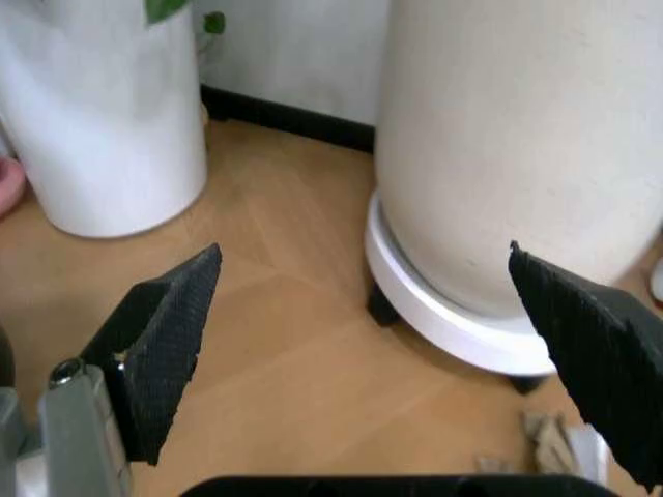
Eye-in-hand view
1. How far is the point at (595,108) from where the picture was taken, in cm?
29.4 cm
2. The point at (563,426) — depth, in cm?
45.4 cm
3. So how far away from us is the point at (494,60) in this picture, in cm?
32.3 cm
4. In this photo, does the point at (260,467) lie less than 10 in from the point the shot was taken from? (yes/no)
No
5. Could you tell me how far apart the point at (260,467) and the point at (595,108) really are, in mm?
469 mm
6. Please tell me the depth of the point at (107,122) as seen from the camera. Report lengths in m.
0.556 m
